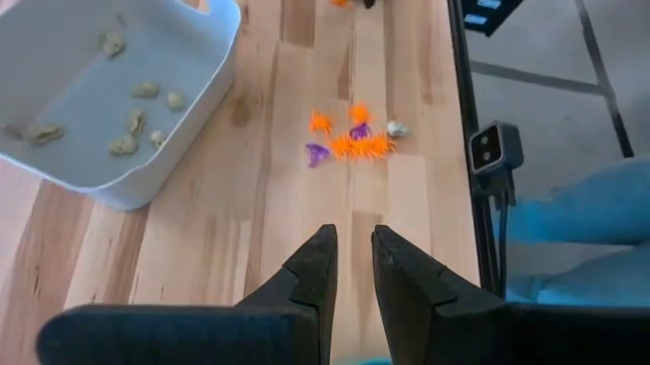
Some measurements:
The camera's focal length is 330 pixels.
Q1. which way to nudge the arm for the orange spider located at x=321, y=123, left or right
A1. Left

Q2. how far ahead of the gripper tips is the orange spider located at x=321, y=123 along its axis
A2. 0.254 meters

